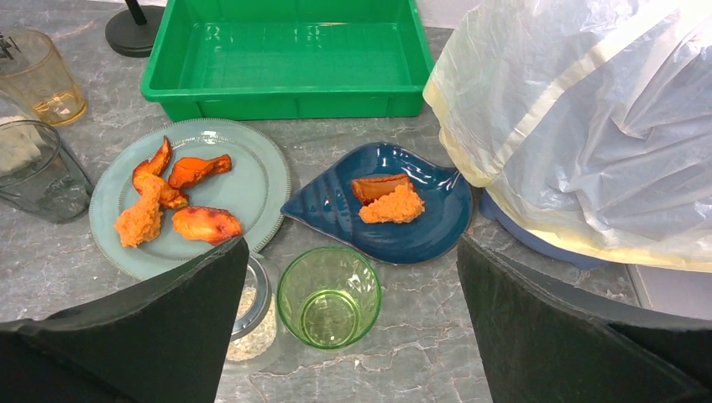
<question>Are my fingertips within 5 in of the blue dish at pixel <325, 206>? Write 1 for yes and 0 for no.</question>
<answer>0</answer>
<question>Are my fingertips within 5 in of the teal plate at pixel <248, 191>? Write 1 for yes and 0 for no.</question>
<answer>0</answer>
